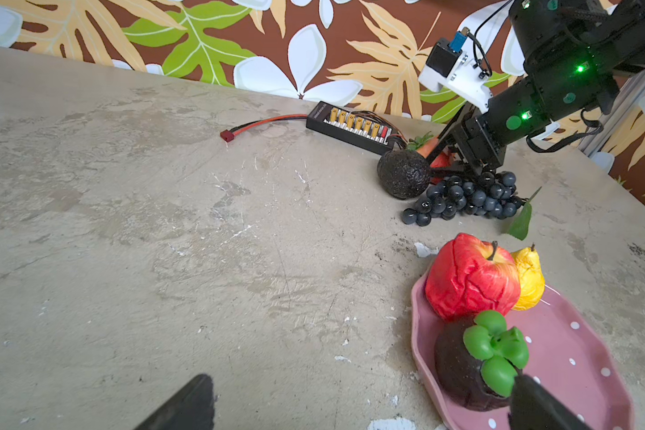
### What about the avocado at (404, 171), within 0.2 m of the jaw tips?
No.

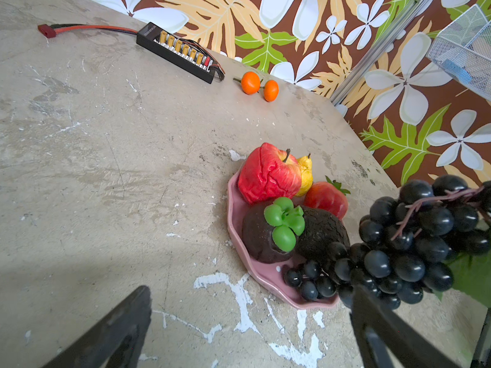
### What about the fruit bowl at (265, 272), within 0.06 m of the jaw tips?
No.

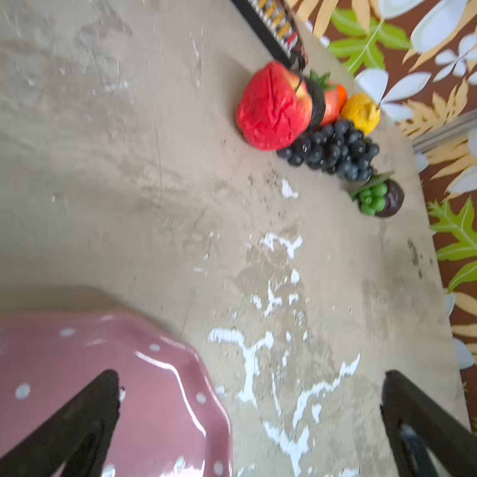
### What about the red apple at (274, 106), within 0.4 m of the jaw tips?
Yes.

